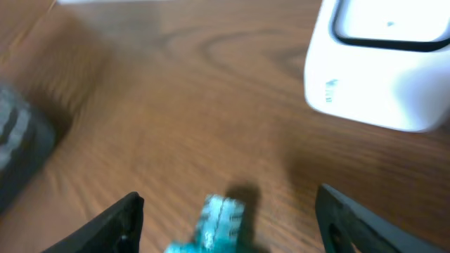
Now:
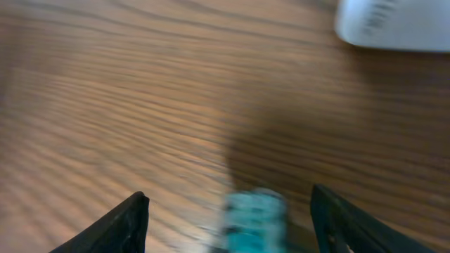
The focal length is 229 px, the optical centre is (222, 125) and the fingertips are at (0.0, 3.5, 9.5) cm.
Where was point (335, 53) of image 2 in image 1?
[307, 115]
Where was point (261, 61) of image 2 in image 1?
[257, 112]
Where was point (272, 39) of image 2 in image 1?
[268, 98]
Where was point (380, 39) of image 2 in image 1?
[332, 109]
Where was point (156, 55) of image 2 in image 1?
[190, 95]
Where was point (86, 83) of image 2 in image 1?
[140, 108]
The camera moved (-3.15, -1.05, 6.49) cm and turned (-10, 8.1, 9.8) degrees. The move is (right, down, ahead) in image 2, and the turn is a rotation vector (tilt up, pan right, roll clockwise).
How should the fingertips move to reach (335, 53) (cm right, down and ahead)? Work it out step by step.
Match in image 1: (307, 115)
Lens distortion: small
Without the rotation = (307, 115) rotated by (10, -8.1, -9.8) degrees = (267, 64)
Disparity in x = 267 − 335 = -68 px
Pixels from centre = 267 − 222 = 45 px
Depth = (focal length × move right − pixels from centre × move ahead) / disparity = (229 × (-3.15) − 45 × 6.49) / (-68) = (-721.35 − 292.05) / (-68) = -1013.4 / (-68) = 14.9 cm
Right of the camera = (x − centre x) × depth / focal length = (335 − 222) × 14.9 / 229 = 7.4 cm
Down from the camera = (y − centre y) × depth / focal length = (53 − 125) × 14.9 / 229 = -4.7 cm
Offset = (right, down, depth) − fingertips = (7.4, -4.7, 14.9) − (0.0, 3.5, 9.5) = (7.4, -8.2, 5.4) cm
Would closing now pinch that exact spot? no
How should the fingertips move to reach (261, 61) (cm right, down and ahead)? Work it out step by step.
Match in image 1: (257, 112)
Lens distortion: small
Without the rotation = (257, 112) rotated by (10, -8.1, -9.8) degrees = (219, 68)
Disparity in x = 219 − 261 = -42 px
Pixels from centre = 219 − 222 = -3 px
Depth = (focal length × move right − pixels from centre × move ahead) / disparity = (229 × (-3.15) − (-3) × 6.49) / (-42) = (-721.35 − (-19.47)) / (-42) = -701.88 / (-42) = 16.7 cm
Right of the camera = (x − centre x) × depth / focal length = (261 − 222) × 16.7 / 229 = 2.8 cm
Down from the camera = (y − centre y) × depth / focal length = (61 − 125) × 16.7 / 229 = -4.7 cm
Offset = (right, down, depth) − fingertips = (2.8, -4.7, 16.7) − (0.0, 3.5, 9.5) = (2.8, -8.2, 7.2) cm
Would closing now pinch that exact spot? no
